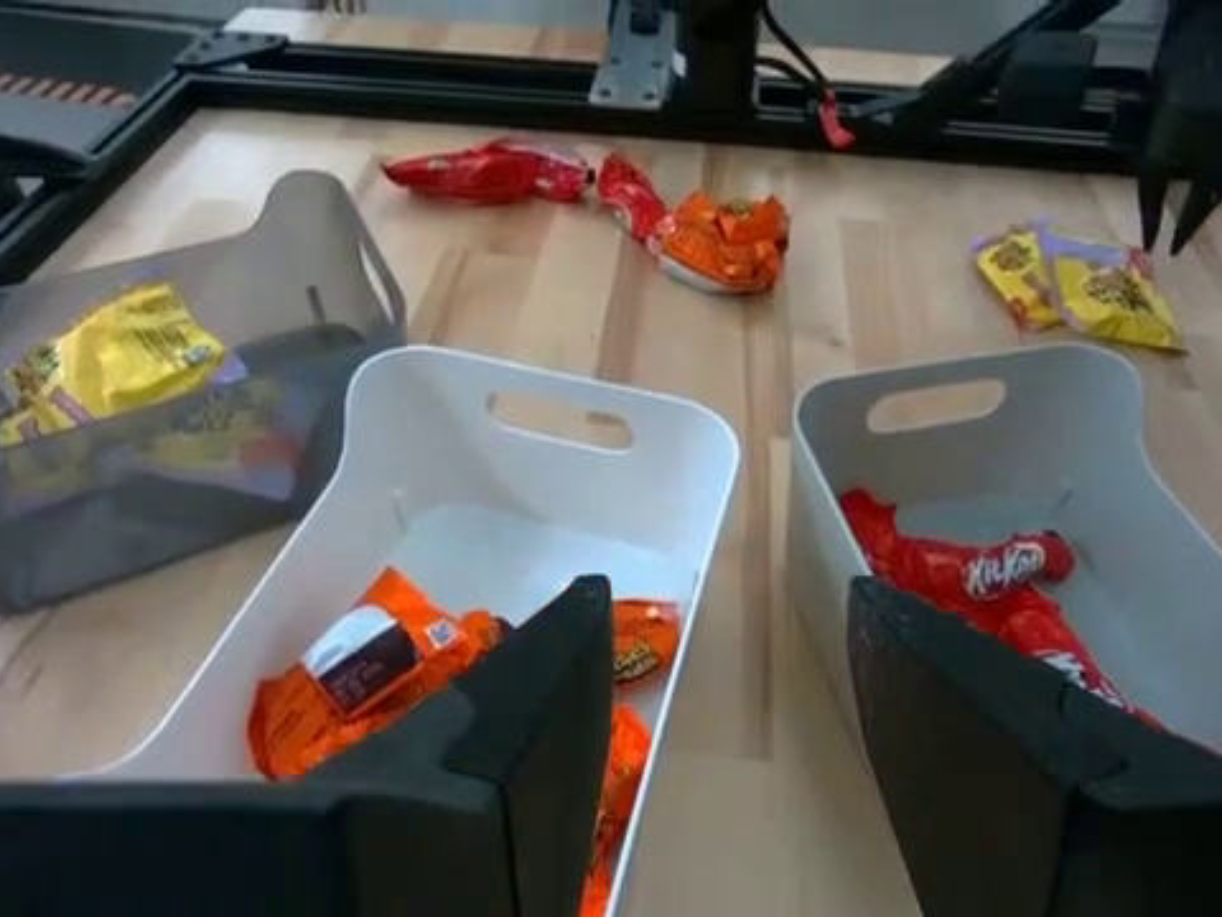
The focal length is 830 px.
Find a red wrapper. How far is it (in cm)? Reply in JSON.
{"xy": [507, 169], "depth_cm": 50.2}
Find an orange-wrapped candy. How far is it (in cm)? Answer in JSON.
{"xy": [400, 648], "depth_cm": 26.5}
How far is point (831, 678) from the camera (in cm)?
29.8
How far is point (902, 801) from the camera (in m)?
0.09
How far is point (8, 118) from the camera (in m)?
2.31
